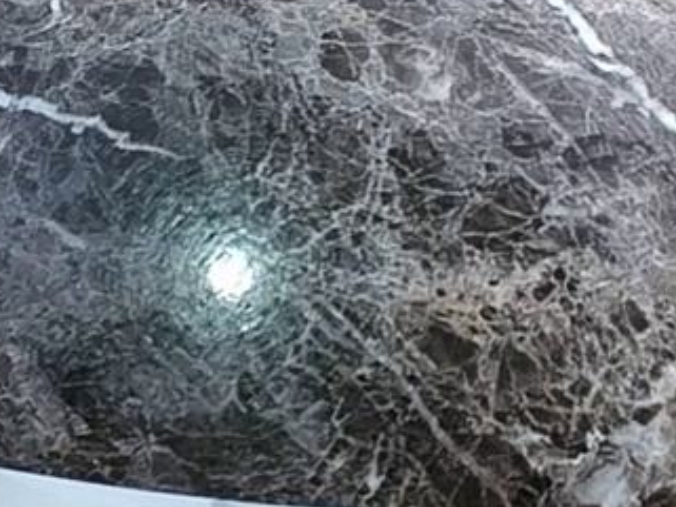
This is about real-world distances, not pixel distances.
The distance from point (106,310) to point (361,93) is 0.089 meters.
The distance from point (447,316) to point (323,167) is 0.051 meters.
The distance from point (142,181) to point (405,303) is 0.080 meters.
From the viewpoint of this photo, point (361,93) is 0.193 meters away.
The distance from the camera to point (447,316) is 0.165 meters.
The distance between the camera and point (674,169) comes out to 0.170 meters.
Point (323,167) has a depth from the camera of 0.185 meters.
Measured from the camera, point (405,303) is 0.167 meters away.
